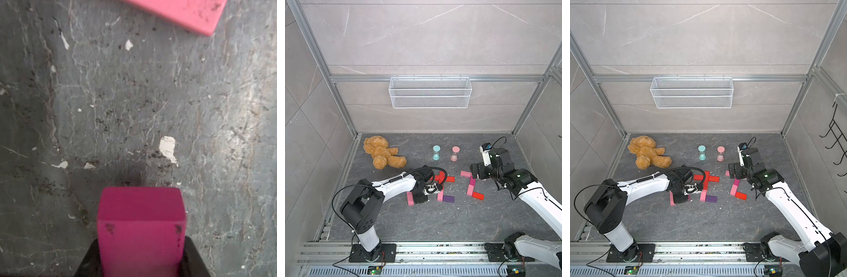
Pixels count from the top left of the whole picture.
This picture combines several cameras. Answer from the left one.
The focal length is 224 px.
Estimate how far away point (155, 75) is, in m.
0.093
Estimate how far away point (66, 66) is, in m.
0.093
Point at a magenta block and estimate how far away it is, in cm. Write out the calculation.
Location: (142, 247)
Edge pixels: (101, 261), (180, 261)
Size in the image = 180 - 101 = 79 px
Real size ≈ 2.7 cm
Distance = focal length × real size / size in the image = 224 × 2.7 / 79 = 7.7 cm
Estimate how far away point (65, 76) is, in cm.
9.4
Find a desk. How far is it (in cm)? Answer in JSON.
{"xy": [273, 143], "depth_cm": 10.0}
